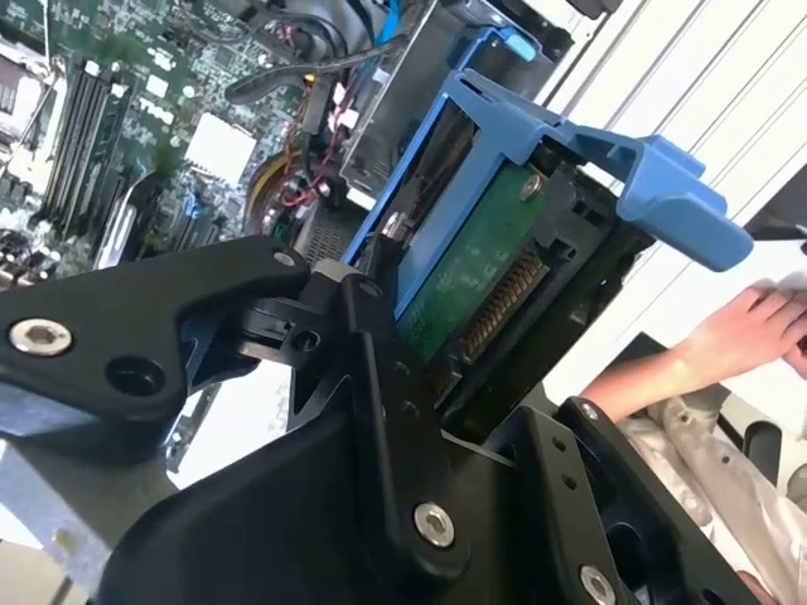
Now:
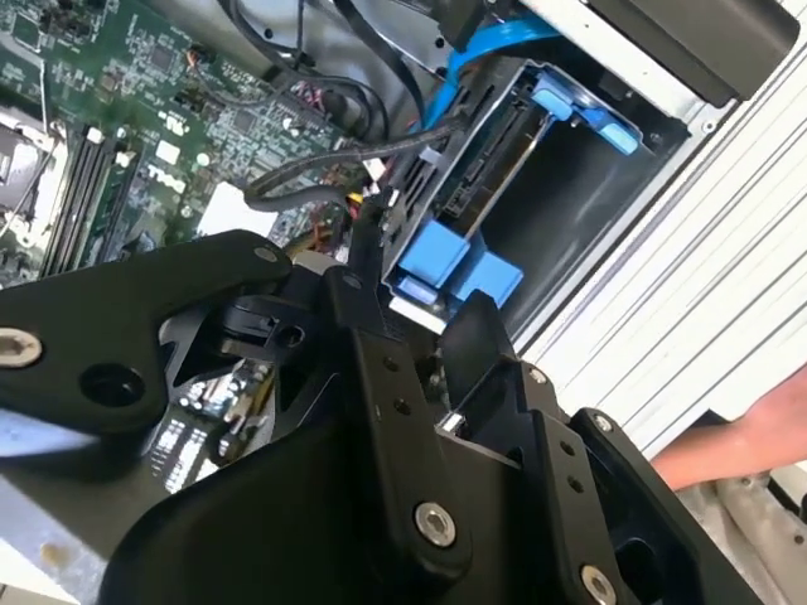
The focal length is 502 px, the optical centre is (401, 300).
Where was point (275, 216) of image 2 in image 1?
[253, 144]
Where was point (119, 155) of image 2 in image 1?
[114, 86]
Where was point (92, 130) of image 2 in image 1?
[89, 63]
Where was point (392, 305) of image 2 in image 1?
[349, 196]
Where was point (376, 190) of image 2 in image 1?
[339, 114]
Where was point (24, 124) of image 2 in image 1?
[28, 58]
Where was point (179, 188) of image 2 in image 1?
[168, 119]
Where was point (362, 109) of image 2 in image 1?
[327, 46]
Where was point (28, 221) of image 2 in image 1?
[32, 150]
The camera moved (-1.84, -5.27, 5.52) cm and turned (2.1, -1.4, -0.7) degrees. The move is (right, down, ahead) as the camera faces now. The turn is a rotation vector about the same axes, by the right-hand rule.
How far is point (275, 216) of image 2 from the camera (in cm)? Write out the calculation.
Match in image 1: (253, 144)
Lens distortion: small
Without the rotation = (253, 144) rotated by (-2.1, 1.4, 0.7) degrees = (269, 163)
Shift in y = 163 - 216 = -53 px
Pixels from centre = 163 - 300 = -137 px
Depth = (focal length × move down - pixels from centre × move ahead) / shift = (502 × (-5.27) - (-137) × 5.52) / (-53) = (-2645.54 - (-756.24)) / (-53) = -1889.3 / (-53) = 35.6 cm
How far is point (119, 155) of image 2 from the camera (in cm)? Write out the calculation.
Match in image 1: (114, 86)
Lens distortion: small
Without the rotation = (114, 86) rotated by (-2.1, 1.4, 0.7) degrees = (137, 107)
Shift in y = 107 - 155 = -48 px
Pixels from centre = 107 - 300 = -193 px
Depth = (focal length × move down - pixels from centre × move ahead) / shift = (502 × (-5.27) - (-193) × 5.52) / (-48) = (-2645.54 - (-1065.36)) / (-48) = -1580.18 / (-48) = 32.9 cm
